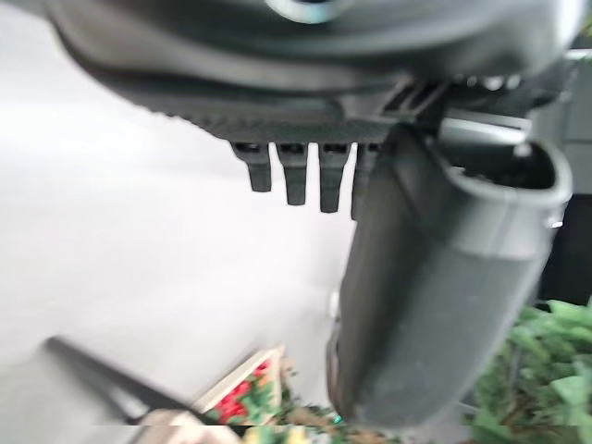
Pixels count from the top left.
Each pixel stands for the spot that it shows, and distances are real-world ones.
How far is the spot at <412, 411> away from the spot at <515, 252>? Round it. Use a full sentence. Taking depth into account, the spot at <412, 411> and the spot at <515, 252> are 2 inches apart.
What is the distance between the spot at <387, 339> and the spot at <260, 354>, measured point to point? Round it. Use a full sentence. Measured point to point, the spot at <387, 339> and the spot at <260, 354> are 50 inches apart.
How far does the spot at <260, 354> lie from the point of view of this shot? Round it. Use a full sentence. The distance from the camera to the spot at <260, 354> comes out to 48 inches.
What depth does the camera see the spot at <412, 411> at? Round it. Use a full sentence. In this image, the depth of the spot at <412, 411> is roughly 3 inches.
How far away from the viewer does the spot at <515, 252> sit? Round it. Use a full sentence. From where the picture was taken, the spot at <515, 252> is about 2 inches away.
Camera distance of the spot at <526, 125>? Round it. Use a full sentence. The picture puts the spot at <526, 125> at a depth of 2 inches.
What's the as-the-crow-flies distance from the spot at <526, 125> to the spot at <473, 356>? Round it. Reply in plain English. Straight-line distance, the spot at <526, 125> to the spot at <473, 356>: 2 inches.
